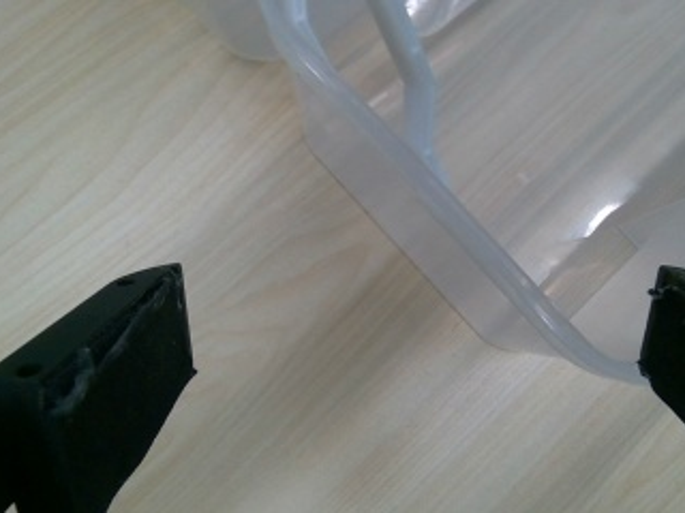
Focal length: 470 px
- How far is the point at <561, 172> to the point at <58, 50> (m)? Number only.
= 0.271
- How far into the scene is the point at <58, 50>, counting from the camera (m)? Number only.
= 0.249
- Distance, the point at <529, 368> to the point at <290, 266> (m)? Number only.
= 0.128
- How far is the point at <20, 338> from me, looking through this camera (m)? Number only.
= 0.225
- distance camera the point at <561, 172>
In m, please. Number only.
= 0.239
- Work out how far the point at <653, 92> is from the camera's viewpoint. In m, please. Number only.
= 0.247
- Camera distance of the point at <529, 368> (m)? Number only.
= 0.222
